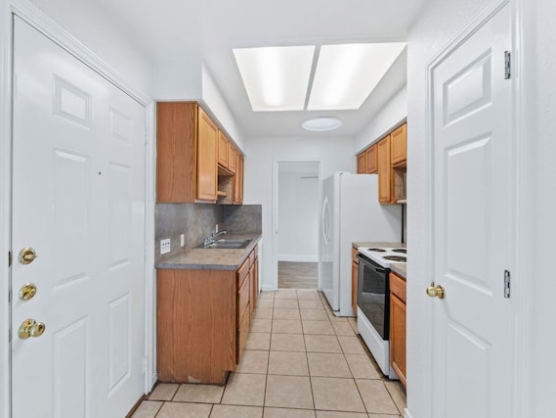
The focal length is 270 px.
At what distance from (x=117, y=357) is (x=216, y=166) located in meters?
1.67

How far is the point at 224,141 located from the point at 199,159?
870 mm

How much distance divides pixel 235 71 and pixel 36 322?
1.98 metres

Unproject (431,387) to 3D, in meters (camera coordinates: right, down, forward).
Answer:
(0.77, 0.90, 1.37)

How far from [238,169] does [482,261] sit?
3.10 m

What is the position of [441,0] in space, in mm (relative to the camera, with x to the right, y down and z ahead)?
(771, -988, 1291)

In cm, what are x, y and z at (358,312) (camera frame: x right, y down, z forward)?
(83, 107, 279)

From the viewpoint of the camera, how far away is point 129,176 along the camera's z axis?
1634 mm

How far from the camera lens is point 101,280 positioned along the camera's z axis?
1.38m

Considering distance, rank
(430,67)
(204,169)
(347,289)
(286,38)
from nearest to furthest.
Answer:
(430,67) → (286,38) → (204,169) → (347,289)

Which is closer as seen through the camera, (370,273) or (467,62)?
(467,62)

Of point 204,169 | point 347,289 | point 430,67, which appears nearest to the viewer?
point 430,67

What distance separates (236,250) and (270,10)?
6.10 ft

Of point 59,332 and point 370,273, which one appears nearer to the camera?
point 59,332

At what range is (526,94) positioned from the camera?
2.77 feet

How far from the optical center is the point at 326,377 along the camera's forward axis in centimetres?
206

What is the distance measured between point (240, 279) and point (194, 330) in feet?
1.61

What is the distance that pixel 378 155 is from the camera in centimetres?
318

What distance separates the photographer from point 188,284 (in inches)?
75.1

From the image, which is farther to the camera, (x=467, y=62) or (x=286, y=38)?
(x=286, y=38)

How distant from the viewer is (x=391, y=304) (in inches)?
81.0

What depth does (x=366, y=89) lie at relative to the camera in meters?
2.53

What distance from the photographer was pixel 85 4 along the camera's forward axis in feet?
4.06
